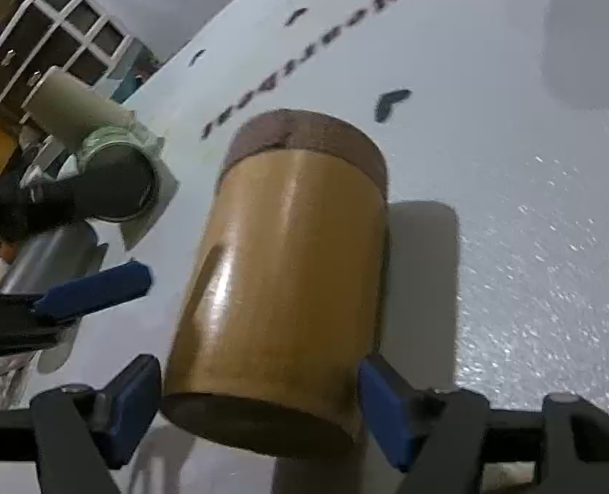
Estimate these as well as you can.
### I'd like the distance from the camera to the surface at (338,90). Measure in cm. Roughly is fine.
About 33 cm.

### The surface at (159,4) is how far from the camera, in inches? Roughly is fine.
About 51 in.

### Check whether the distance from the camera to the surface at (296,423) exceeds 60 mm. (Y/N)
Y.

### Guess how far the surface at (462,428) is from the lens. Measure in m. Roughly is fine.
About 0.08 m.

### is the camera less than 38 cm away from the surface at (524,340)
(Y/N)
Y.

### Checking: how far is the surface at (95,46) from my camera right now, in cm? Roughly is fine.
About 119 cm.

